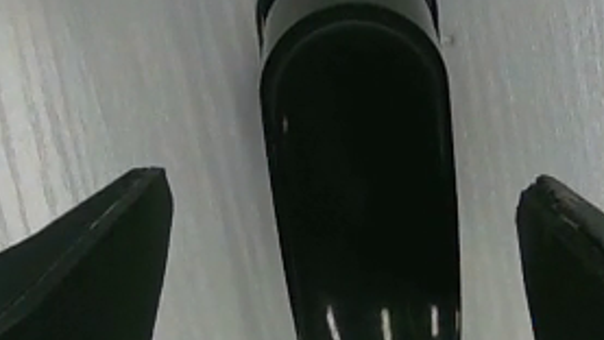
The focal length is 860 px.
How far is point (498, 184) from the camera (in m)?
0.18
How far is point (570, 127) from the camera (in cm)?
18.0
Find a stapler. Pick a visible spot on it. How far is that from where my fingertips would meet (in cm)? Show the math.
Where the fingertips would meet: at (339, 198), depth ≈ 14.9 cm
Stapler: at (363, 219), depth ≈ 12.7 cm
Ahead = object depth − fingertip depth = 12.7 − 14.9 = -2.2 cm
Right of the fingertips ≈ 0.3 cm
Down from the fingertips ≈ 0.0 cm
Distance = √(ahead² + right² + down²) = √((-2.2)² + 0.3² + 0.0²) = 2.2 cm
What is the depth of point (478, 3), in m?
0.17
